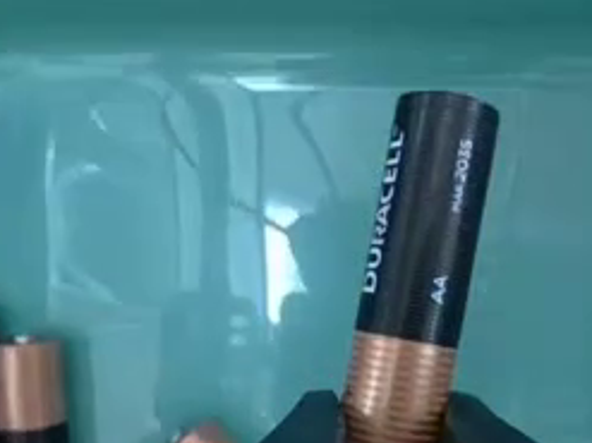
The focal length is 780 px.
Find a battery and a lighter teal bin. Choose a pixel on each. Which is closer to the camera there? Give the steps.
Battery: at (418, 276), depth: about 9.8 cm
Lighter teal bin: at (13, 87), depth: about 14.7 cm
Comparison: 9.8 < 14.7
Closer: battery
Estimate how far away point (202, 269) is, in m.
0.152
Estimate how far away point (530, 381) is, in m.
0.152
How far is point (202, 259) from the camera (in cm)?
15.2
